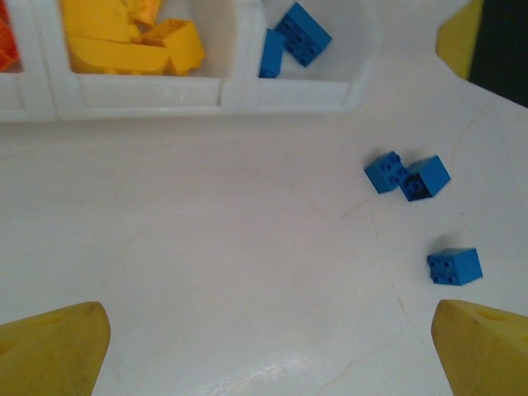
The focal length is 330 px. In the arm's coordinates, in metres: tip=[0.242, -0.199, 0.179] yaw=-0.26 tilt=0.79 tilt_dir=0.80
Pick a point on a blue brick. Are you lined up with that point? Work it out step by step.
Blue brick: pixel (307, 39)
Spot straight below the gripper: (171, 289)
Error right in the picture ≈ 0.103 m
Error up in the picture ≈ 0.217 m
Picture right, in the arm's axes = (cos(yaw), sin(yaw)) = (cos(-0.26), sin(-0.26)) = (0.966, -0.257)
Picture up, in the arm's axes = (-sin(yaw), cos(yaw)) = (0.257, 0.966)
Move = error right × picture right + error up × picture up = 0.103 × (0.966, -0.257) + 0.217 × (0.257, 0.966) = (0.155, 0.183) m
Goal = tip + move = (0.242, -0.199) + (0.155, 0.183) = (0.397, -0.016) m
Distance to move = √(0.155² + 0.183²) = 0.240 m
Lined up (within 0.02 m)? 0.240 ≥ 0.02, so no
